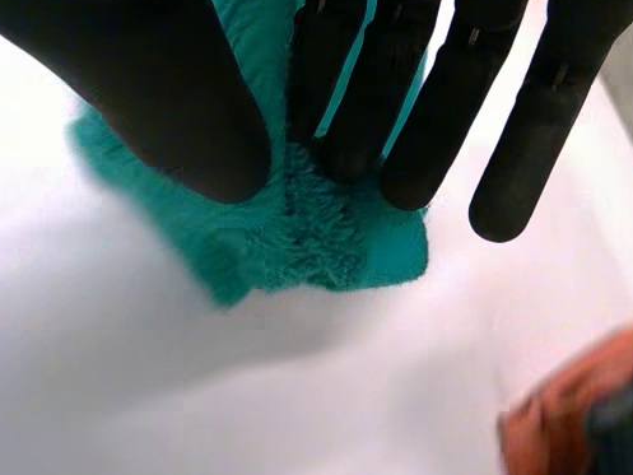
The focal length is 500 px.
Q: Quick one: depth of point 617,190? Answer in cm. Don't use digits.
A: forty-seven centimetres
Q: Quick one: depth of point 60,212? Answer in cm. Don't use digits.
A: nineteen centimetres
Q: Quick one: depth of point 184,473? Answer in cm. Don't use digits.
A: nineteen centimetres
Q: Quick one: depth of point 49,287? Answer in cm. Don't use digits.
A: eighteen centimetres
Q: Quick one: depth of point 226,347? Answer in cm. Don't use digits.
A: twenty-one centimetres
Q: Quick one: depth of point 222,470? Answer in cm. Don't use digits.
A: nineteen centimetres
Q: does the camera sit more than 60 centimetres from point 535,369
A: no
